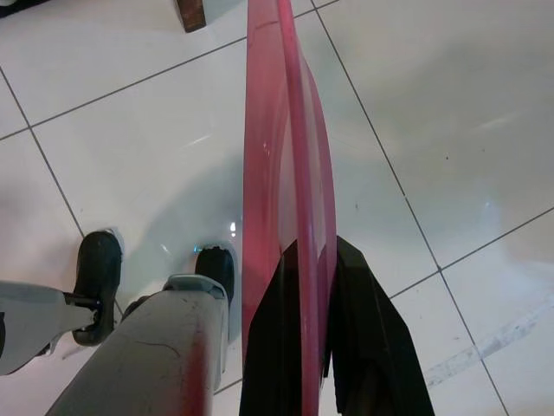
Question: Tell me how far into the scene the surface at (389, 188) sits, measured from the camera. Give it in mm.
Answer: Around 673 mm

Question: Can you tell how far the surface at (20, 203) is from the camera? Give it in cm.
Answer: Around 60.4 cm

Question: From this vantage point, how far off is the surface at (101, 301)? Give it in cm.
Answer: Around 58.1 cm

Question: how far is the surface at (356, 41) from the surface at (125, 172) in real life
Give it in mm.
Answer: Around 501 mm

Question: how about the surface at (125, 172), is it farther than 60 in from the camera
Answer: No

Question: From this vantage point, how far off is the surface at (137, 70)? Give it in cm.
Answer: Around 62.4 cm

